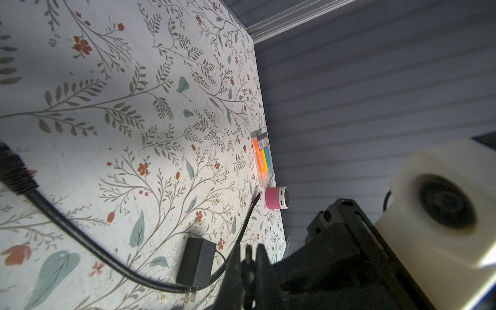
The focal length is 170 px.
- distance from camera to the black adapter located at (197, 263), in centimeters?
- 21.2 cm.
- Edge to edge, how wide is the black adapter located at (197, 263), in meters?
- It measures about 0.040 m.
